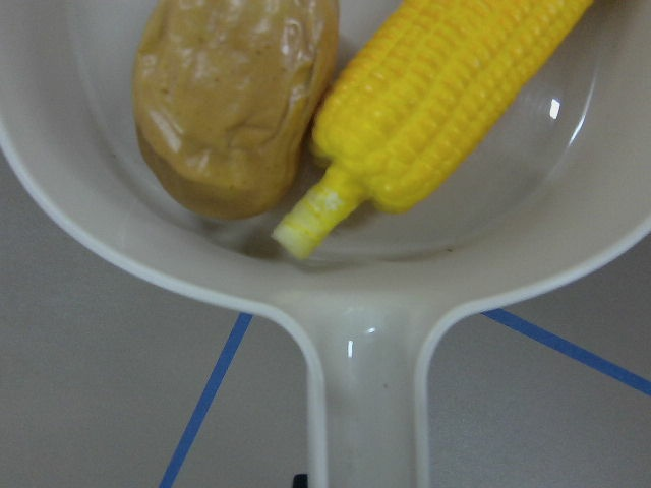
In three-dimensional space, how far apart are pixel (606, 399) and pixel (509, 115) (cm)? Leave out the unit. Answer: 28.9
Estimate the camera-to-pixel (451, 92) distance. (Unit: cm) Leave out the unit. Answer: 13.9
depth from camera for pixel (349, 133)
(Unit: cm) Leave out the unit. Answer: 13.5
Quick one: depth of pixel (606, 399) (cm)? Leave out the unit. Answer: 36.2
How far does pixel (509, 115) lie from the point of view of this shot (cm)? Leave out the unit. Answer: 17.5
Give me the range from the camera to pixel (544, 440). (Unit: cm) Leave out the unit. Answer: 37.4
